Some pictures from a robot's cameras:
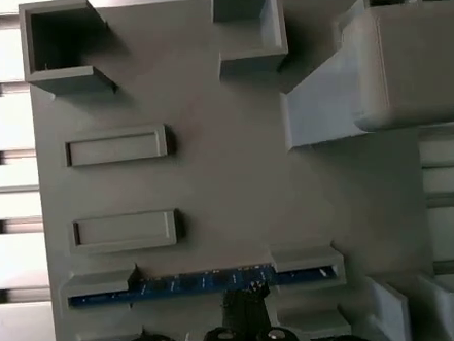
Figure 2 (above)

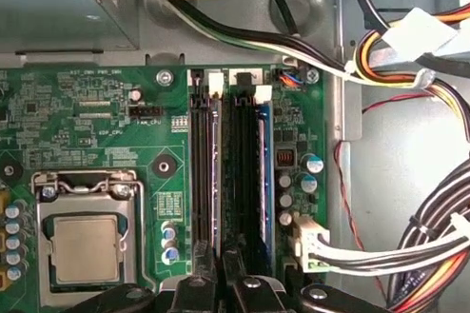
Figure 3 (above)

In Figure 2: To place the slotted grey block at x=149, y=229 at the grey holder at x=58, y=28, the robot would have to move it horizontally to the left in the image.
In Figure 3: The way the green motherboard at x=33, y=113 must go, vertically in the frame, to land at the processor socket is down.
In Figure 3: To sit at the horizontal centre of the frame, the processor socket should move right.
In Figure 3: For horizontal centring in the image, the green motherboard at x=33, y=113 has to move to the right.
